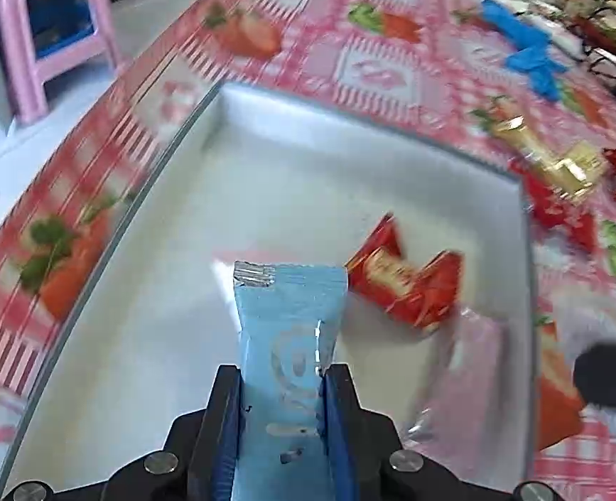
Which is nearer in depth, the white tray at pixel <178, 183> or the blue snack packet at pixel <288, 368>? blue snack packet
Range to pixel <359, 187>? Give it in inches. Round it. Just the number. 11
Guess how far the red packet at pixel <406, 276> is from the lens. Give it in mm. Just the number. 211
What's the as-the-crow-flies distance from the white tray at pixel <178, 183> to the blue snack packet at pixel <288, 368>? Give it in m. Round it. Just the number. 0.16
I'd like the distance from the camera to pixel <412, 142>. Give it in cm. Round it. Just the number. 26
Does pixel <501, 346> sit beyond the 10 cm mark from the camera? Yes.
